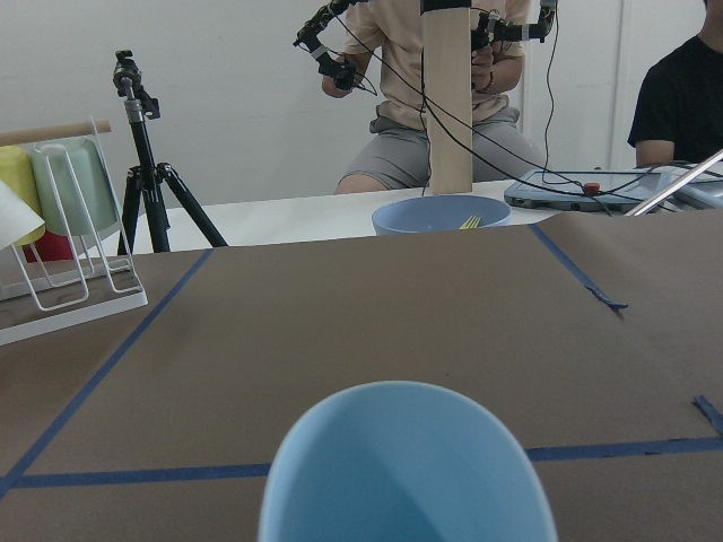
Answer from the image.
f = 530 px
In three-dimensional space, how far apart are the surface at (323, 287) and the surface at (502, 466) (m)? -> ~0.360m
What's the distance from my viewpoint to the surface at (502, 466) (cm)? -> I'd estimate 17.4cm.
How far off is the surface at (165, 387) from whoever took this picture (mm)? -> The surface at (165, 387) sits about 378mm away.
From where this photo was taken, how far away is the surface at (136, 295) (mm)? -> Roughly 513mm.
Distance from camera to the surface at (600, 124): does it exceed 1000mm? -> yes
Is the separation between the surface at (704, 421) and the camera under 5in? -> no
